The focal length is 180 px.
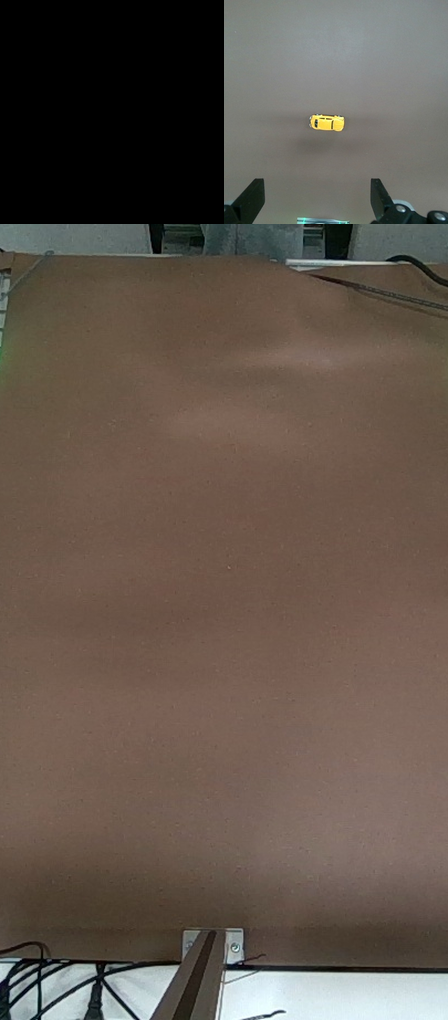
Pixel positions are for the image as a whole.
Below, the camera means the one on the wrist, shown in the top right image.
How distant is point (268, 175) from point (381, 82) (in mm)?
494

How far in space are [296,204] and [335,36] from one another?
1.939 ft

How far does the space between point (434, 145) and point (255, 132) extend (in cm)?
60.1

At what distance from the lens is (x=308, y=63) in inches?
21.59

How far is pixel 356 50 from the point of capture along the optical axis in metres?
0.544

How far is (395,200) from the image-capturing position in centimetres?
65.3

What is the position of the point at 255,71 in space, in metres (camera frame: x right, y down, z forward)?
(-0.248, -0.124, 0.549)

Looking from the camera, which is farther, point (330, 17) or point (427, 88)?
point (427, 88)

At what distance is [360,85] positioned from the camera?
0.567 meters

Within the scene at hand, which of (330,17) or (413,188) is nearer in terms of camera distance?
(330,17)

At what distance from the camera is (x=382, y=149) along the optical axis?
0.613 m

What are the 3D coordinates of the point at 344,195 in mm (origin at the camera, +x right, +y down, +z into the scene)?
(29, 299, 645)

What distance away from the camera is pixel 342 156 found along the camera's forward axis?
2.017 feet

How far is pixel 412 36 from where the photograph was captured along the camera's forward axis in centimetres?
54.1

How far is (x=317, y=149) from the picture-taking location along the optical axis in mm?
607

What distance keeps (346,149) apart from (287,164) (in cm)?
21.1
